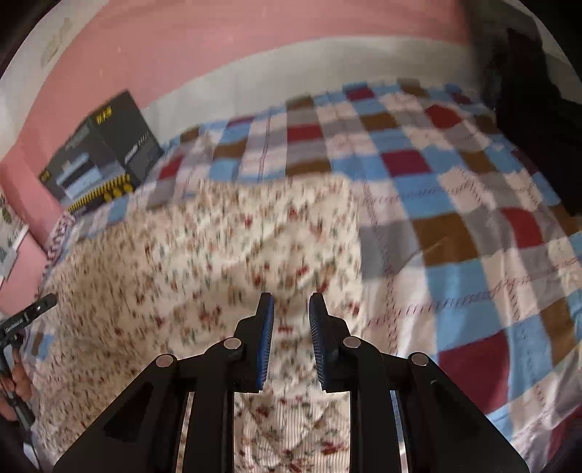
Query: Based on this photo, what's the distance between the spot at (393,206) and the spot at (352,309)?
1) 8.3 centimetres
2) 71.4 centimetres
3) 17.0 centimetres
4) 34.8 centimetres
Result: 3
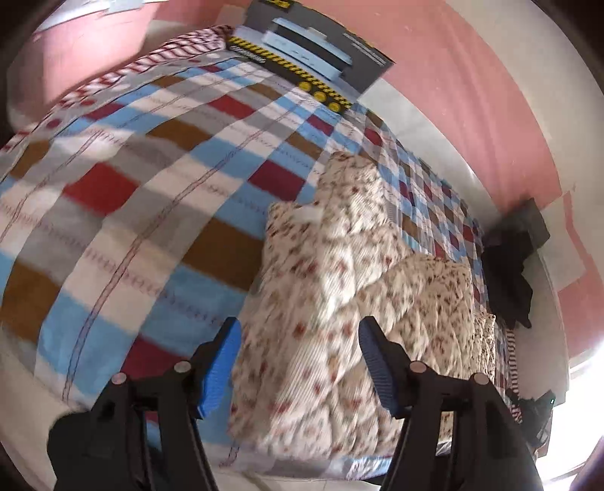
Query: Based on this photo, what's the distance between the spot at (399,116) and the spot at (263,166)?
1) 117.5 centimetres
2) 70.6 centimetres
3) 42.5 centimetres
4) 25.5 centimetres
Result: 2
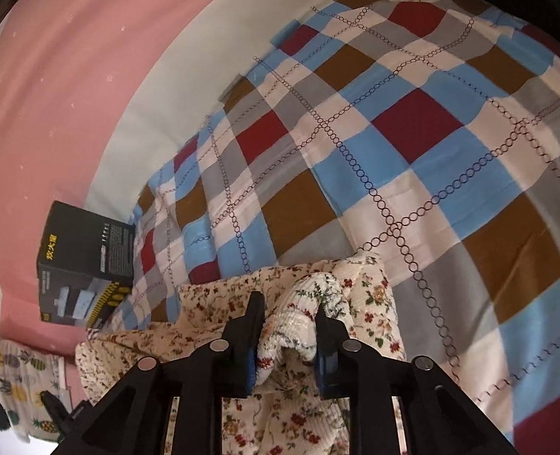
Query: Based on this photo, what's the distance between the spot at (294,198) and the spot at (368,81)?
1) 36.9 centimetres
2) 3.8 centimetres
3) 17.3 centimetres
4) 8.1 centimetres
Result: 3
